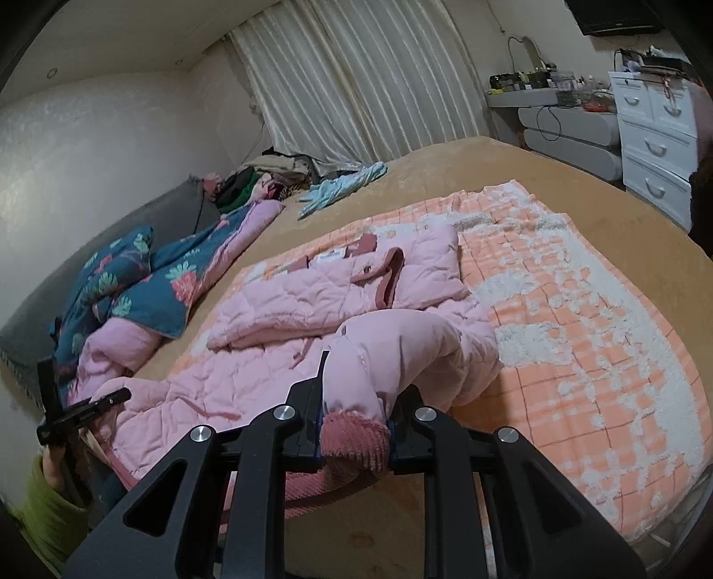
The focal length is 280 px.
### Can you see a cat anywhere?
No, there is no cat in view.

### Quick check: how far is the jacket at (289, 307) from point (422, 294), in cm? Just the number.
22

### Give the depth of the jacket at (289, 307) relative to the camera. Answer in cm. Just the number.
45

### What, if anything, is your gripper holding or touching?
The cuff of a pink jacket sleeve.

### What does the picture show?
A puffy pink jacket is spread out on a bed with an orange and white checked cloth, in a room with pale curtains, a pile of clothes and a white drawer unit, and a second gripper held by a hand is at the left.

